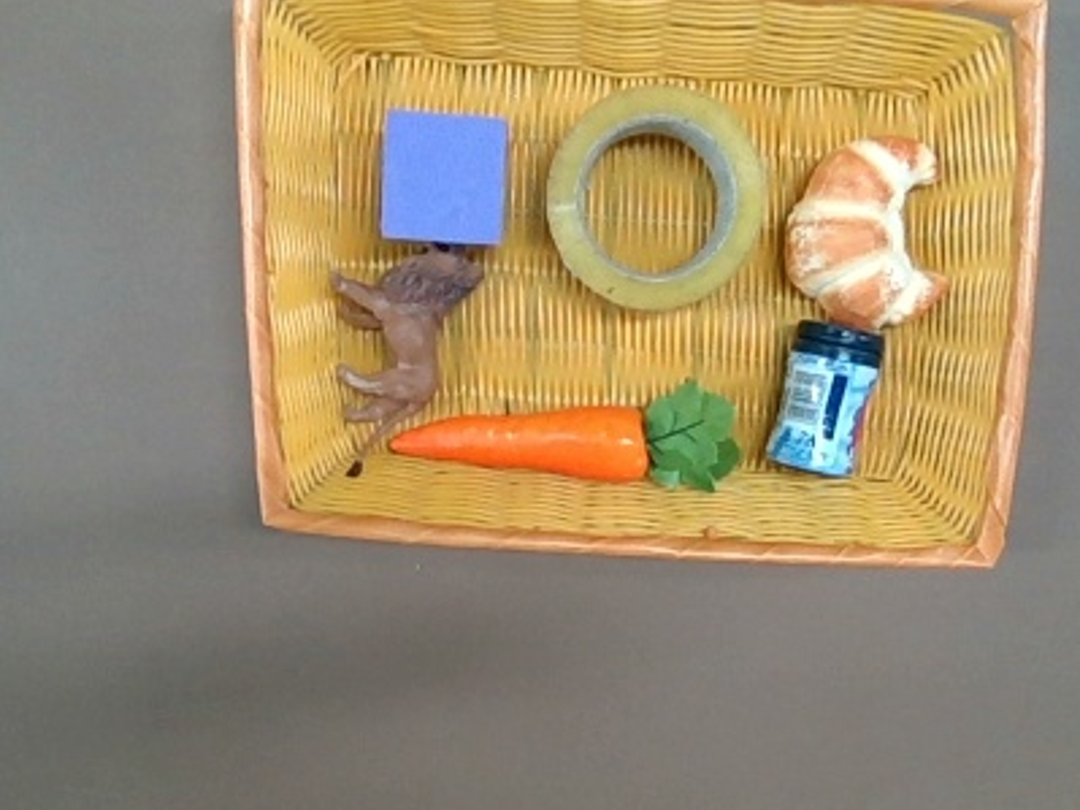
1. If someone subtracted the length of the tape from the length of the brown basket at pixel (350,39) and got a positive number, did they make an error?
no
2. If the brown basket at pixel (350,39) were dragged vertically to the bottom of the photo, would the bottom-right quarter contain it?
no
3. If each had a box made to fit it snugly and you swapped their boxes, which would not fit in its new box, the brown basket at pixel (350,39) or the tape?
the brown basket
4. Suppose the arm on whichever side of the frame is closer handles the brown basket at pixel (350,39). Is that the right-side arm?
no
